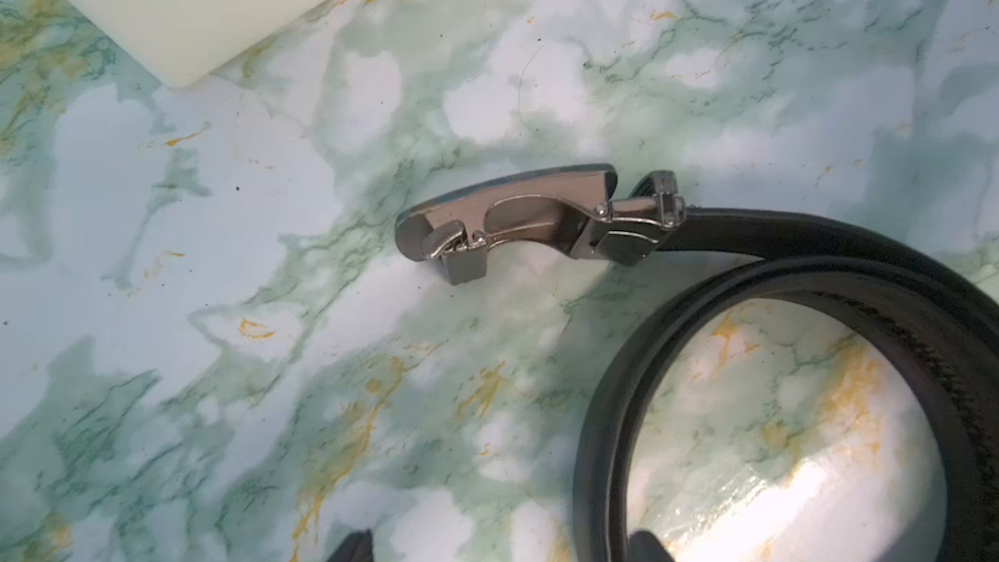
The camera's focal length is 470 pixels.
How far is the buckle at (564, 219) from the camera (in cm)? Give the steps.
Actual span: about 9.2 cm
Edge pixels: (395, 238), (684, 206)
Span in the image = sqrt((684 - 395)^2 + (238 - 206)^2) = 291 px
Depth = focal length * actual span / span in the image = 470 * 9.2 / 291 = 14.9 cm
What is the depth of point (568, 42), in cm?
18.5
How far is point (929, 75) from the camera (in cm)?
19.1
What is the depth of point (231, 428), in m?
0.159
